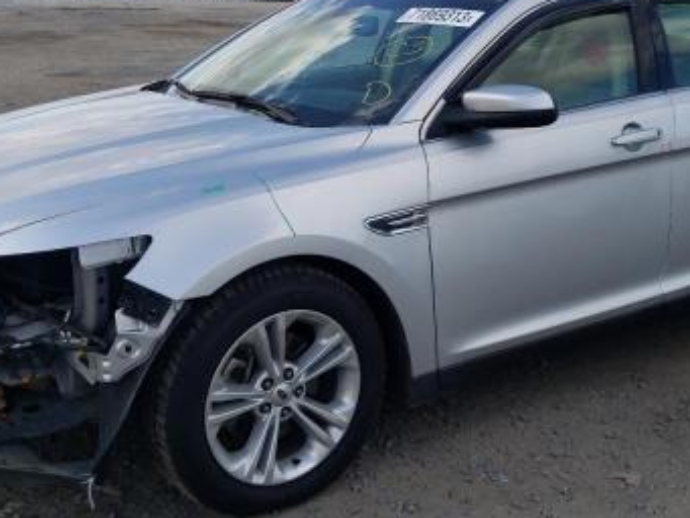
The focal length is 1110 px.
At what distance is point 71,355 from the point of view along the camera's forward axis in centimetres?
333

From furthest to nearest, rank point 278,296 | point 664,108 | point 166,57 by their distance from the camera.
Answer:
point 166,57 → point 664,108 → point 278,296

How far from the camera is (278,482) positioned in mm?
3566

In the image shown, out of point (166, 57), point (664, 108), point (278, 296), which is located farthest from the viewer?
point (166, 57)

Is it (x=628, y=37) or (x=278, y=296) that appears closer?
(x=278, y=296)

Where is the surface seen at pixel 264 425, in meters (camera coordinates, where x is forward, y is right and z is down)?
(3.53, -0.25, 0.53)

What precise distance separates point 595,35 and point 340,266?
151cm

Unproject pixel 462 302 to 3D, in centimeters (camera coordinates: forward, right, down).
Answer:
(382, 40, 15)

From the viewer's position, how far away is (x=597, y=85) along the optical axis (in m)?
4.25

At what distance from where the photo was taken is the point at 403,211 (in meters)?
3.63

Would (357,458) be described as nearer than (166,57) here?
Yes

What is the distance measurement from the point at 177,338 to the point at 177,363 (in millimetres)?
72

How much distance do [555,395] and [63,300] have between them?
6.63 feet

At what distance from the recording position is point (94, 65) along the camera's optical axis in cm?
1833

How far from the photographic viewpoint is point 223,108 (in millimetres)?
4299

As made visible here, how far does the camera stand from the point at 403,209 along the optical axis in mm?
3631

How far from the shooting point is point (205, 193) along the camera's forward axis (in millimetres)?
3381

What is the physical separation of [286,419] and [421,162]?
96 centimetres

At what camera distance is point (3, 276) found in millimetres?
3657

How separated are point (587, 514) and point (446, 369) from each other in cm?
68

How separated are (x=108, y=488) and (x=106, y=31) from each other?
25.4 meters

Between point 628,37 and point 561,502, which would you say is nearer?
point 561,502

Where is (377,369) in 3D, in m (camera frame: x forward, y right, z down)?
(3.70, 0.11, 0.37)
